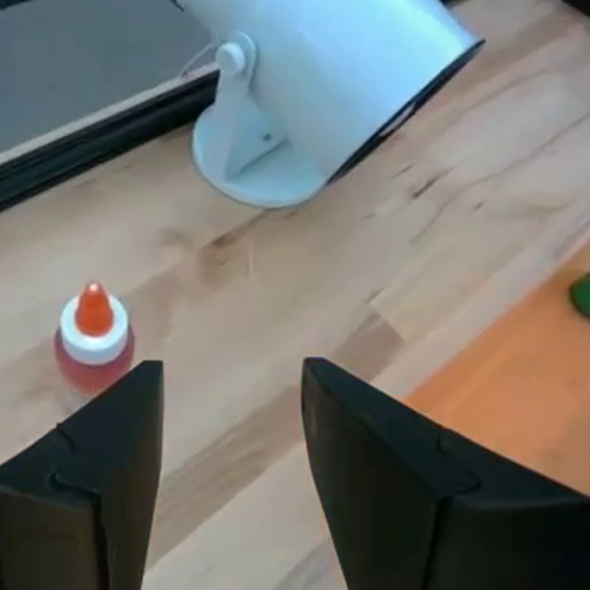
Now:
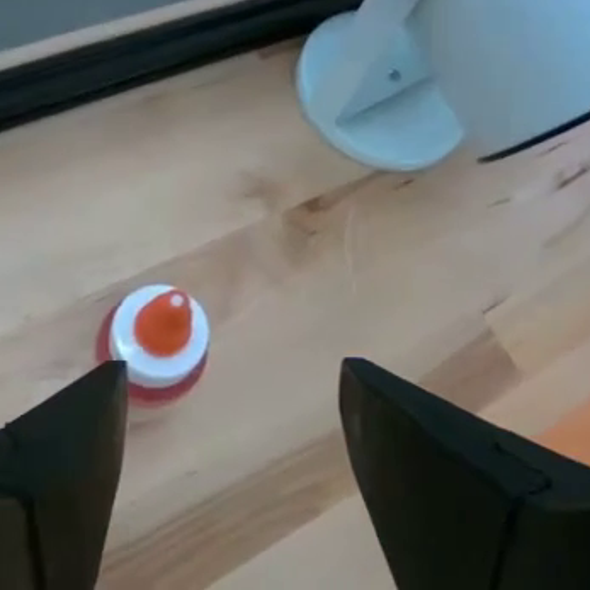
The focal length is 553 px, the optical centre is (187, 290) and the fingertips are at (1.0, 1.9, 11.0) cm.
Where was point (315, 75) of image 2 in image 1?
[203, 147]
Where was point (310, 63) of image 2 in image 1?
[199, 140]
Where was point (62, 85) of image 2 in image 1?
[13, 184]
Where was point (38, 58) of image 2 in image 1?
out of view
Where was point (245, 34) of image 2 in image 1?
[148, 127]
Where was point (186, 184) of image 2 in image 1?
[118, 243]
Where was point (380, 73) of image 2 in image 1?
[253, 137]
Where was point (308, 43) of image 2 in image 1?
[197, 126]
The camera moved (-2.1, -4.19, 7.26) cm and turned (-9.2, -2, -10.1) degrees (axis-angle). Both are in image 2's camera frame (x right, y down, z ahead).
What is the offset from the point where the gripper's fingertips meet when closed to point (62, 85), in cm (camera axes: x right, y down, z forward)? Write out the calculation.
Same point in image 1: (13, 184)
Lens distortion: small
With the camera's turn undone = (13, 184) rotated by (9.2, 2, 10.1) degrees = (56, 61)
Disparity in y = 61 - 85 = -24 px
Pixels from centre = 61 - 290 = -229 px
Depth = (focal length × move down - pixels from centre × move ahead) / disparity = (553 × (-4.19) - (-229) × 7.26) / (-24) = (-2317.07 - (-1662.54)) / (-24) = -654.53 / (-24) = 27.3 cm
Right of the camera = (x - centre x) × depth / focal length = (62 - 187) × 27.3 / 553 = -6.2 cm
Down from the camera = (y - centre y) × depth / focal length = (85 - 290) × 27.3 / 553 = -10.1 cm
From the fingertips = (right, down, depth) - fingertips = (-6.2, -10.1, 27.3) - (1.0, 1.9, 11.0) = (-7.2, -12.0, 16.3) cm
Between the fingers? no
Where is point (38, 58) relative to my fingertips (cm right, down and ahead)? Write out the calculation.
Same point in image 1: out of view, so can't triangulate
Depth ≈ 27.9 cm
Right of the camera = (x - centre x) × depth / focal length = (38 - 187) × 27.9 / 553 = -7.5 cm
Down from the camera = (y - centre y) × depth / focal length = (58 - 290) × 27.9 / 553 = -11.7 cm
From the fingertips = (right, down, depth) - fingertips = (-7.5, -11.7, 27.9) - (1.0, 1.9, 11.0) = (-8.5, -13.6, 16.9) cm
Between the fingers? no
